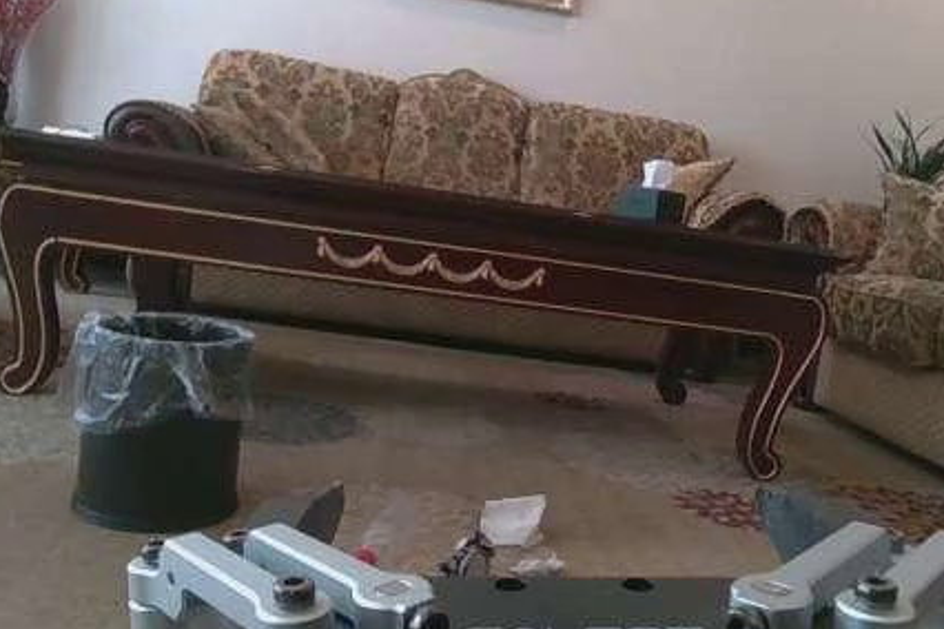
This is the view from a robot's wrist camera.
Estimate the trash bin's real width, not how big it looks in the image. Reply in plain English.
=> The trash bin: about 21.5 cm.
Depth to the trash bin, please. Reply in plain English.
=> Depth: 112.5 cm.
